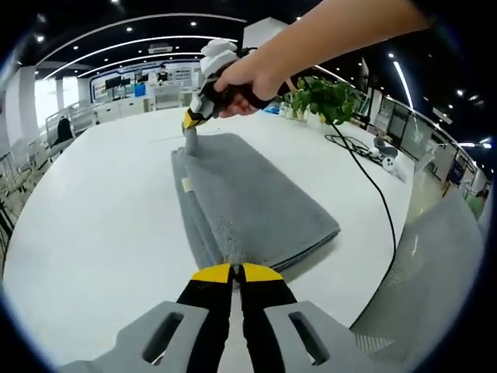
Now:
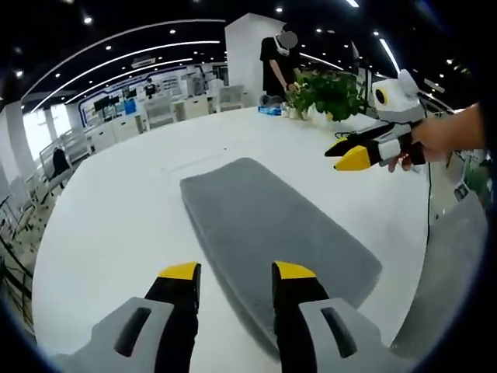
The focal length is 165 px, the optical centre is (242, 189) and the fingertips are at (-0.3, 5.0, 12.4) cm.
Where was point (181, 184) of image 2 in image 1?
[172, 154]
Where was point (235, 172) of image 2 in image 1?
[220, 142]
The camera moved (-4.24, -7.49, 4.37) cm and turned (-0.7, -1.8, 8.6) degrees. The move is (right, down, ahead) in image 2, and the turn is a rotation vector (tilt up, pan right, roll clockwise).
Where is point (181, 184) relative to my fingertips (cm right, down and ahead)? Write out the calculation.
In image 1: (172, 154)
Lens distortion: too large to triangulate
Depth by eye: about 33.6 cm
Right of the camera: about -13.2 cm
Down from the camera: about -1.1 cm
From the fingertips = (right, down, depth) - fingertips = (-13.2, -1.1, 33.6) - (-0.3, 5.0, 12.4) = (-12.9, -6.1, 21.2) cm
Is that point where the fingertips would close? no
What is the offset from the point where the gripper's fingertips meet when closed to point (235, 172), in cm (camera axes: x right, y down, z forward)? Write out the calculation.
In image 1: (220, 142)
Lens distortion: small
With the camera's turn undone = (220, 142) rotated by (0.7, 1.8, -8.6) degrees = (218, 143)
Disparity in y = 143 - 172 = -29 px
Pixels from centre = 143 - 189 = -46 px
Depth = (focal length * move down - pixels from centre * move ahead) / disparity = (165 * (-7.49) - (-46) * 4.37) / (-29) = (-1235.85 - (-201.02)) / (-29) = -1034.83 / (-29) = 35.7 cm
Right of the camera = (x - centre x) * depth / focal length = (235 - 242) * 35.7 / 165 = -1.5 cm
Down from the camera = (y - centre y) * depth / focal length = (172 - 189) * 35.7 / 165 = -3.7 cm
From the fingertips = (right, down, depth) - fingertips = (-1.5, -3.7, 35.7) - (-0.3, 5.0, 12.4) = (-1.2, -8.7, 23.3) cm
Is that point where the fingertips would close? no
